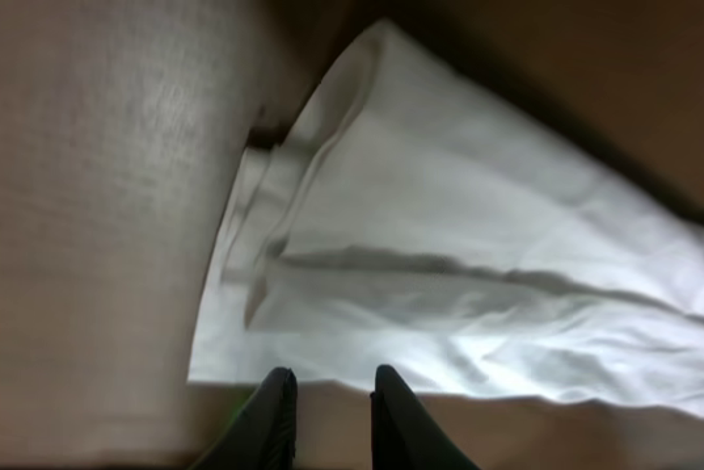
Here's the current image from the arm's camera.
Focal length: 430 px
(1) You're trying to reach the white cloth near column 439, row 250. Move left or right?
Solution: right
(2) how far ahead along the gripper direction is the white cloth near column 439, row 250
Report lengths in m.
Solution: roughly 0.072 m
